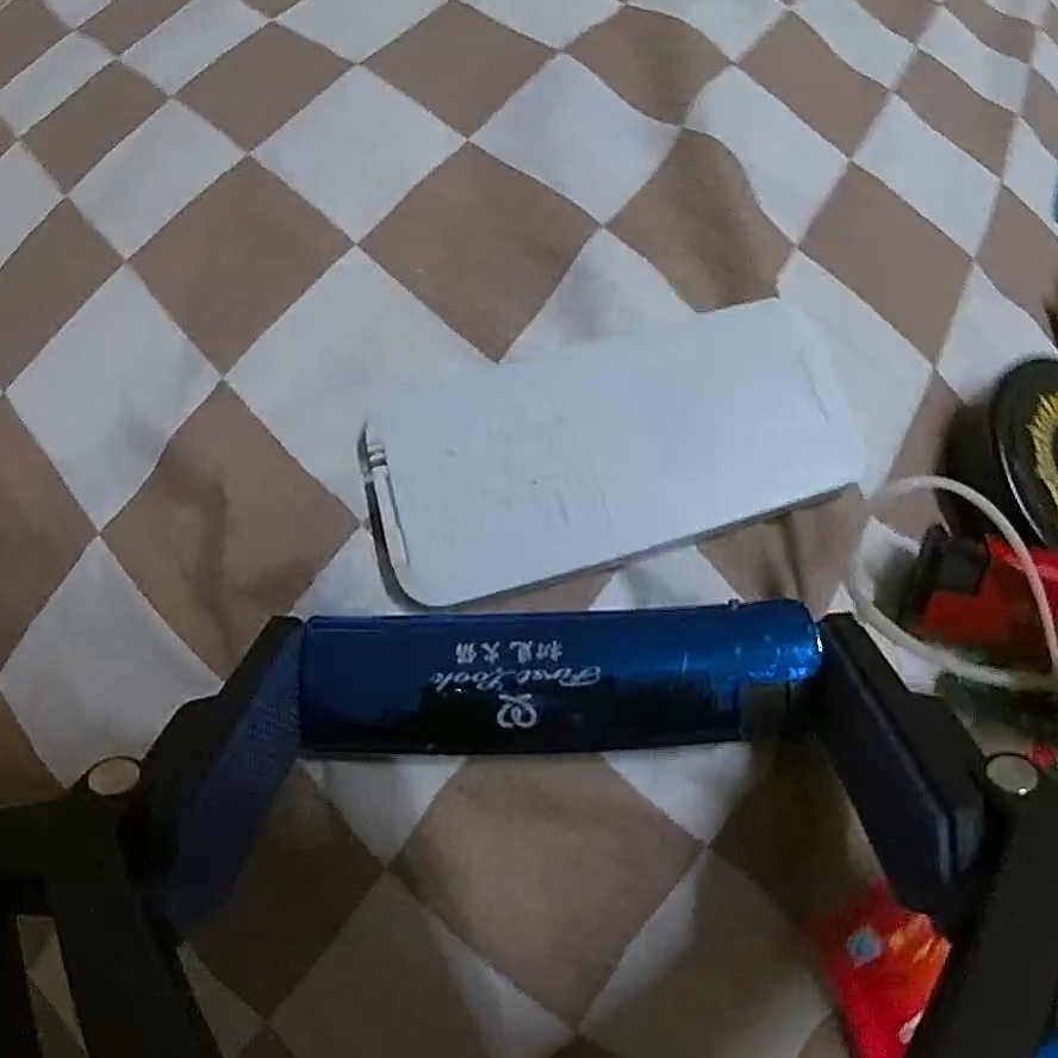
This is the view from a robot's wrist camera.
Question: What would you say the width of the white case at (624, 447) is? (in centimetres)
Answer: Somewhere near 3.9 cm.

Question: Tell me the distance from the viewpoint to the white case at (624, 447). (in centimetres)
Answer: Estimated at 12.6 cm.

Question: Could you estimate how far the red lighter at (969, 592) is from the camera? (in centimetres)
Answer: 11.1 cm.

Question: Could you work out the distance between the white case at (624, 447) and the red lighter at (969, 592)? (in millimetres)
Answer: They're about 67 mm apart.

